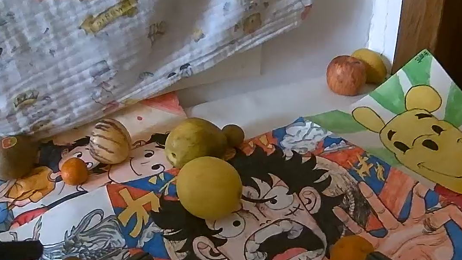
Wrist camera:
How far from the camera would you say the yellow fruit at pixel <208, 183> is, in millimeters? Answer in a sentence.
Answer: From the viewpoint of this photo, the yellow fruit at pixel <208, 183> is 275 millimeters away.
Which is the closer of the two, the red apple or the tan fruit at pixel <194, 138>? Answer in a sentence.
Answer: Looking at the red apple and the tan fruit at pixel <194, 138>, what sits nearer the lens is the tan fruit.
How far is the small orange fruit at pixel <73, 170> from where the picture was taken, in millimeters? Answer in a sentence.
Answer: Along the camera's viewing axis, the small orange fruit at pixel <73, 170> is 321 millimeters out.
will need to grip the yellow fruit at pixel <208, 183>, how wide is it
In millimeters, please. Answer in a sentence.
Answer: The real width of the yellow fruit at pixel <208, 183> is roughly 60 millimeters.
